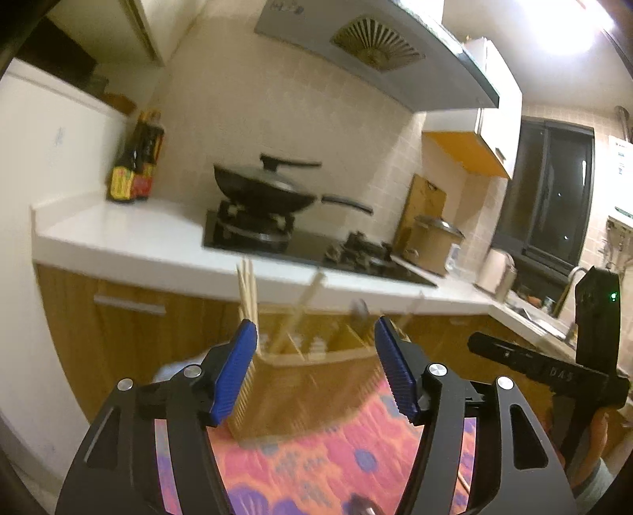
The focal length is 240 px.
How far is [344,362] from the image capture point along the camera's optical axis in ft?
0.66

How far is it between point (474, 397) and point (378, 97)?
1.23 meters

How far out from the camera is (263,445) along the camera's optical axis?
209 millimetres

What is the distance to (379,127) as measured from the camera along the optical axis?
1019 mm

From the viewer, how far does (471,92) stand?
0.65m

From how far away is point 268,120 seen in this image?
2.723 ft

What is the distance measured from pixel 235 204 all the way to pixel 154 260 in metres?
0.36

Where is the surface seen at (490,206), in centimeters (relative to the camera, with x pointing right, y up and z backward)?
(114.8, 34.4, -129.0)

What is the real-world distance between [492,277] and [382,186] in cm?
75.4

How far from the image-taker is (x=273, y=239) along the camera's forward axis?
2.058 ft

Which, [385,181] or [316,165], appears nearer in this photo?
[316,165]

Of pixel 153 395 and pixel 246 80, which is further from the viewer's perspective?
pixel 246 80

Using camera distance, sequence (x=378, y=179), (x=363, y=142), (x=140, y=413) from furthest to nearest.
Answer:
(x=378, y=179)
(x=363, y=142)
(x=140, y=413)

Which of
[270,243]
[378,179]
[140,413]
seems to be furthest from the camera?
[378,179]

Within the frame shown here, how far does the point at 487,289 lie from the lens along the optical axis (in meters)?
1.05

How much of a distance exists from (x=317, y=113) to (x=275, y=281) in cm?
80.8

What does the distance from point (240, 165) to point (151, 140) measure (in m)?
0.36

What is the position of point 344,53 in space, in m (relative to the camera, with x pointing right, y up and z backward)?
(0.115, 0.847, -0.747)

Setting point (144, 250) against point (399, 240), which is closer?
point (144, 250)

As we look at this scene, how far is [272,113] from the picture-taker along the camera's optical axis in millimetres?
825

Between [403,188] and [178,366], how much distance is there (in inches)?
48.77

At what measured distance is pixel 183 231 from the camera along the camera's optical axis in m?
0.48

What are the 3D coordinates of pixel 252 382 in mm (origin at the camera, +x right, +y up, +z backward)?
(-52, -100, -173)
